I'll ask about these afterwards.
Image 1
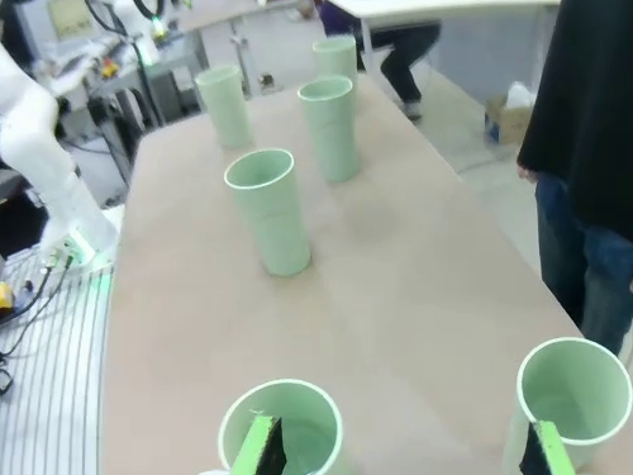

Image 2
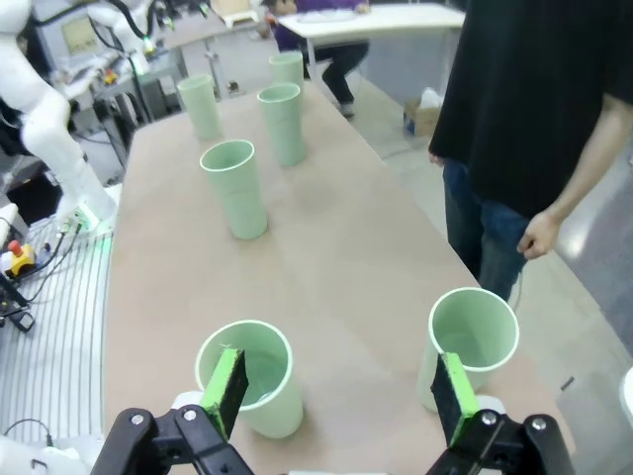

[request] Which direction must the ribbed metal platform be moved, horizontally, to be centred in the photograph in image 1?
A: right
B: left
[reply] A
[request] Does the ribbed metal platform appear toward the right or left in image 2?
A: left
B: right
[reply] A
